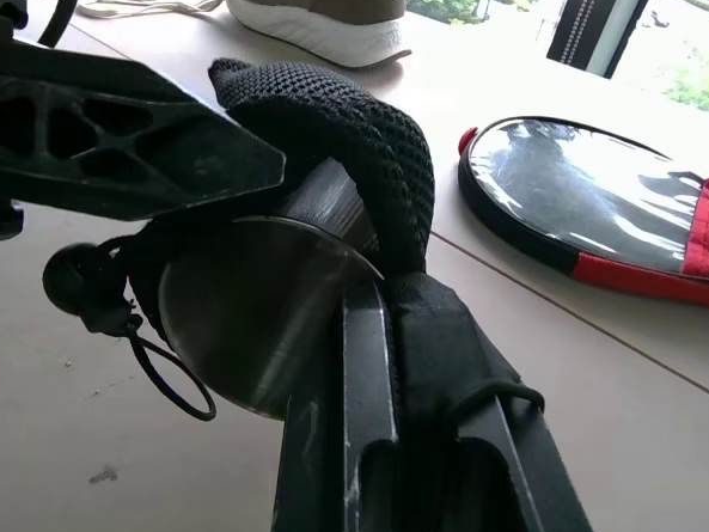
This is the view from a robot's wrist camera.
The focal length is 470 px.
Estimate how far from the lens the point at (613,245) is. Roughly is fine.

311 millimeters

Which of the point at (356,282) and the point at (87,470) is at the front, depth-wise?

the point at (356,282)

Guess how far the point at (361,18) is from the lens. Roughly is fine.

466 millimeters

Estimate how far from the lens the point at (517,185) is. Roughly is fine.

351 millimeters

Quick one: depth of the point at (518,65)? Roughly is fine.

629 millimeters

